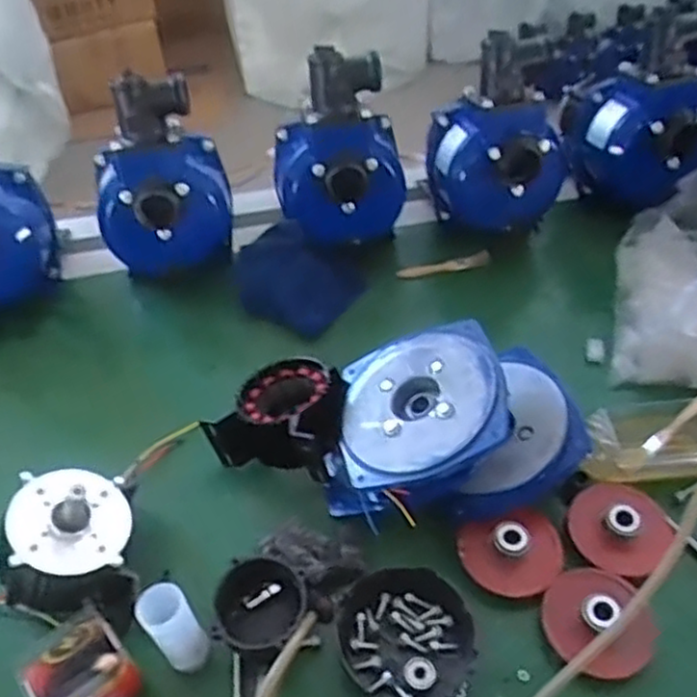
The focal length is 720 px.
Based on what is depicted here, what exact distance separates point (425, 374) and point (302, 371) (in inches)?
6.91

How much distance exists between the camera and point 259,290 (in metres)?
1.136

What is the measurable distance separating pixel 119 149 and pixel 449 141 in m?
0.518

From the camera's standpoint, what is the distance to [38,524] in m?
0.748

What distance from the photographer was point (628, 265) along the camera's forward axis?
1268 mm

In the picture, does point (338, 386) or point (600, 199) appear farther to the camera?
point (600, 199)

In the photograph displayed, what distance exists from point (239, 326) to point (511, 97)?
55.9 centimetres

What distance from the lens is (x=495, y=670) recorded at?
0.760m

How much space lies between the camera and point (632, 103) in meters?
1.205

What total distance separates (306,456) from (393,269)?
481 mm

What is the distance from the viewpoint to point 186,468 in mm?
960

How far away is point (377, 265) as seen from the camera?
3.920ft

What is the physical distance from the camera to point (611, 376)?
1044 millimetres

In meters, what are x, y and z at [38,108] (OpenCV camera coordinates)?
(-1.053, -0.818, 2.459)

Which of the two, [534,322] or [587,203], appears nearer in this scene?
[534,322]

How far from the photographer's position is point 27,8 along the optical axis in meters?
2.511

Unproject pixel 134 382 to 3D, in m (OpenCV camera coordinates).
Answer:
(-0.337, 0.054, 1.138)

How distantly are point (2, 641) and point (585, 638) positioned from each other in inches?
25.62

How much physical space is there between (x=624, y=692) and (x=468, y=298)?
650 mm

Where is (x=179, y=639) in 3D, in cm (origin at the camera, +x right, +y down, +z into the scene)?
(-16.6, 28.6, 71.0)

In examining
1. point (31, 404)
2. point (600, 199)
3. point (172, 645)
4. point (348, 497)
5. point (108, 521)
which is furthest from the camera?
point (600, 199)

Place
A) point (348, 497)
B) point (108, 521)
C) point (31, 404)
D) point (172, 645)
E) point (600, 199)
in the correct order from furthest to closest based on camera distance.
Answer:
point (600, 199) → point (31, 404) → point (348, 497) → point (108, 521) → point (172, 645)

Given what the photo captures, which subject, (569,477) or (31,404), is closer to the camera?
(569,477)
